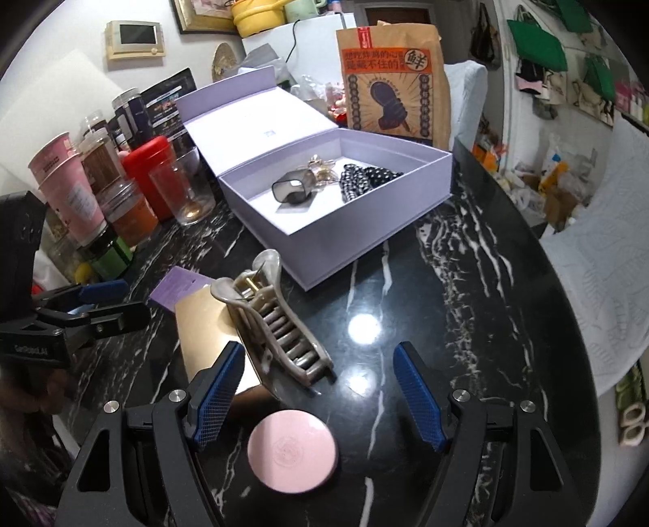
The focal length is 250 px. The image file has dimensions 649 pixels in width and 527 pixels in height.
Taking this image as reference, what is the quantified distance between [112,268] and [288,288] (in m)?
0.307

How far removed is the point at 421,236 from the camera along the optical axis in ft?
0.766

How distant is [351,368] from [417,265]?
0.110 metres

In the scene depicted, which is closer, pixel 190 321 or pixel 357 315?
pixel 190 321

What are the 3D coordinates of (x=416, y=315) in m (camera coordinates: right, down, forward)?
(0.072, 0.029, 0.176)

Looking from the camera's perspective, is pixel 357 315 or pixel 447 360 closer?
pixel 447 360

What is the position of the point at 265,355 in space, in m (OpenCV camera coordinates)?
(-0.041, 0.059, 0.178)

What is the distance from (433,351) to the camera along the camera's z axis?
0.153 metres

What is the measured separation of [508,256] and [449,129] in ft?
0.784

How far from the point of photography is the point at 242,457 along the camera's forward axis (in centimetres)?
12.5

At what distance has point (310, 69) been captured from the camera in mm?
799

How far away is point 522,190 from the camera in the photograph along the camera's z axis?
1329 millimetres

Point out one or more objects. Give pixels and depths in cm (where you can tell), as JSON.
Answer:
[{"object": "clear glass", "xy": [185, 191]}, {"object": "gold box", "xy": [211, 324], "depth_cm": 15.7}, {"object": "brown paper bag", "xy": [392, 77], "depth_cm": 26.0}, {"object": "smoky hair clip", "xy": [293, 189], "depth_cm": 29.7}, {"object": "purple card", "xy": [179, 286], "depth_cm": 23.1}, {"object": "black-and-white scrunchie", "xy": [365, 178], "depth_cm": 27.8}]

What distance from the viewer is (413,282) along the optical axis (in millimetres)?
197

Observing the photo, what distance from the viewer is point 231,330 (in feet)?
0.499

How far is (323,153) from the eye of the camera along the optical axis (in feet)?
1.269

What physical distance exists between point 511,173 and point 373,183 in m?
1.937

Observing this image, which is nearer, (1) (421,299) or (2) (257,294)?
(2) (257,294)
